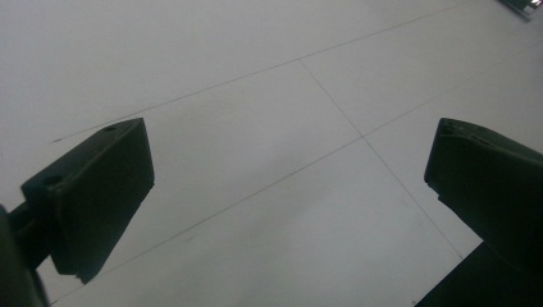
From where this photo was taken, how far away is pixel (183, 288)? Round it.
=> Around 15 cm.
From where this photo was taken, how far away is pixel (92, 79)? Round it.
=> Around 20 cm.
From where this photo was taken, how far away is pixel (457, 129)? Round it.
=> Around 7 cm.
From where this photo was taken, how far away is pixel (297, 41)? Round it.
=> Around 26 cm.
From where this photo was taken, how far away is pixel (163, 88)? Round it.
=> Around 21 cm.
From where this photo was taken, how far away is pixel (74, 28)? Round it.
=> Around 22 cm.
